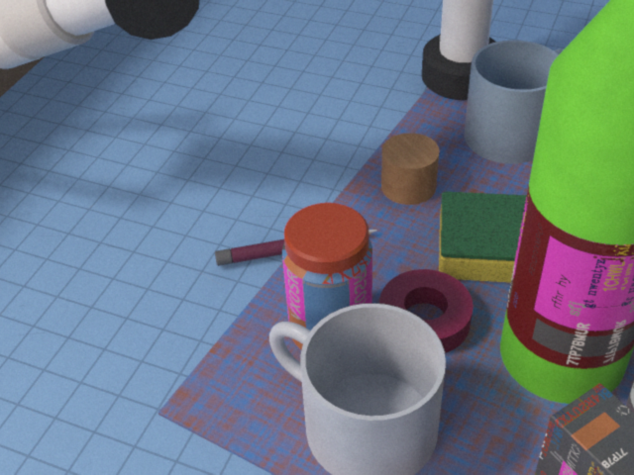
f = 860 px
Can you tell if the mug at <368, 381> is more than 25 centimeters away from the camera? yes
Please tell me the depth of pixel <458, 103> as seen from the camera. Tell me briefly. The camera is separated from pixel <458, 103> by 83 centimeters.
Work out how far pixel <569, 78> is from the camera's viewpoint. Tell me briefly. The camera's distance to pixel <569, 78> comes out to 44 centimeters.
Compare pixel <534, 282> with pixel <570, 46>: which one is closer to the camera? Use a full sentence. For pixel <534, 282> versus pixel <570, 46>, closer to the camera is pixel <570, 46>.
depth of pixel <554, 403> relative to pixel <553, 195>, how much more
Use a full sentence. Pixel <554, 403> is more remote from the camera than pixel <553, 195> by 11 centimeters.
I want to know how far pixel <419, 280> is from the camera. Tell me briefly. The range from the camera to pixel <419, 280> is 64 centimeters.
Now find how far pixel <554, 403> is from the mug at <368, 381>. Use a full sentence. The distance separating the mug at <368, 381> and pixel <554, 403> is roughly 13 centimeters.
